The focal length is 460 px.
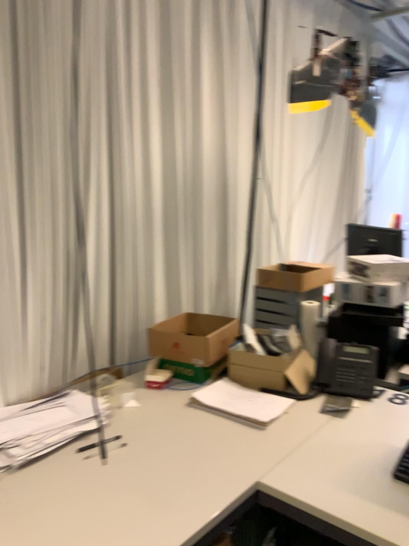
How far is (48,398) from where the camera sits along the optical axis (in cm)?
161

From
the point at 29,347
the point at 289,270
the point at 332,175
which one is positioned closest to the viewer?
the point at 29,347

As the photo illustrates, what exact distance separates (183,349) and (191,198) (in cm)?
90

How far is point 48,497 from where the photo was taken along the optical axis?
1.13 m

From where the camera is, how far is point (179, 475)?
1.21m

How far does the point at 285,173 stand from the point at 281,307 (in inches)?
49.6

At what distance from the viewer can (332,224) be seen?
4.04m

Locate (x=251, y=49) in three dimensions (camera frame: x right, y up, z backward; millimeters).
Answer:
(266, 1282, -2650)

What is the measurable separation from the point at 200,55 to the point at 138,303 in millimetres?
1284

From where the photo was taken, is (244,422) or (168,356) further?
(168,356)

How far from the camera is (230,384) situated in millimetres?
1773

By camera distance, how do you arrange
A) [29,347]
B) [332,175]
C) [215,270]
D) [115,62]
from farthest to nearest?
[332,175] > [215,270] > [115,62] > [29,347]

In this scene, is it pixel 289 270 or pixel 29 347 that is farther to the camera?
pixel 289 270

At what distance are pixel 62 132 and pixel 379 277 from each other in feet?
4.69

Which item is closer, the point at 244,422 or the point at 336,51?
the point at 244,422

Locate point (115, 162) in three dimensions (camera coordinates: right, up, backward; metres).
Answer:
(-0.39, 0.47, -1.97)

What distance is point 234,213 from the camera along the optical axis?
2.68 metres

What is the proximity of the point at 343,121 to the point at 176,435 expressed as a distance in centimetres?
324

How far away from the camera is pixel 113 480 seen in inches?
47.1

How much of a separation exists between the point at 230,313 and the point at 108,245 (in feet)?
3.31

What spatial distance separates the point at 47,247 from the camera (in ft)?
5.70

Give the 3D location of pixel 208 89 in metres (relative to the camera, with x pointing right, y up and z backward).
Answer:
(0.02, 0.95, -2.40)

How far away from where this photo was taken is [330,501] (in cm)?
111
